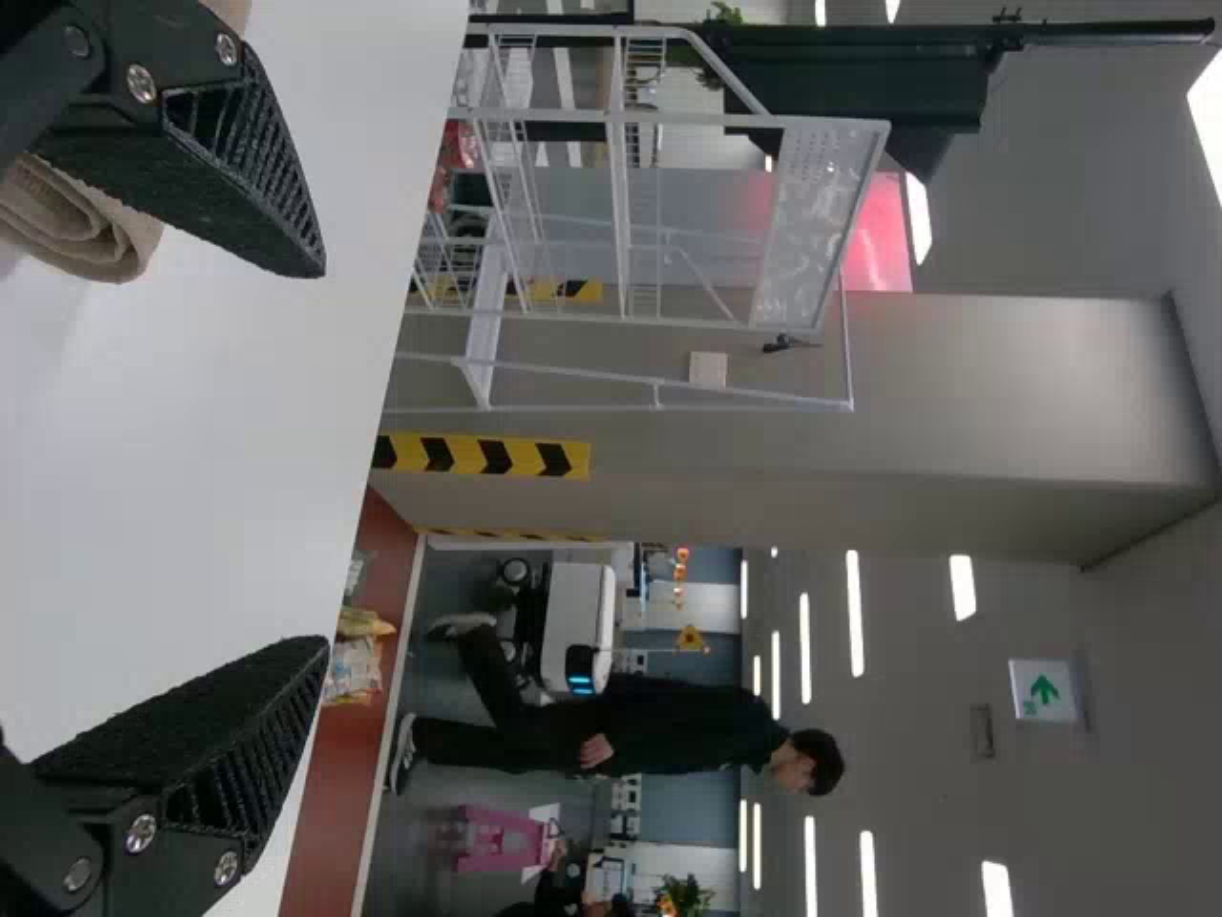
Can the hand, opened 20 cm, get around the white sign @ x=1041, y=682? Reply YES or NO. NO
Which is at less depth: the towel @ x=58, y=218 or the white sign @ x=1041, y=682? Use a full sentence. Of the towel @ x=58, y=218 and the white sign @ x=1041, y=682, the camera is closer to the towel.
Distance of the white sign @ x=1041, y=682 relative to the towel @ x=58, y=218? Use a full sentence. Measured point to point, the towel @ x=58, y=218 and the white sign @ x=1041, y=682 are 3361 mm apart.
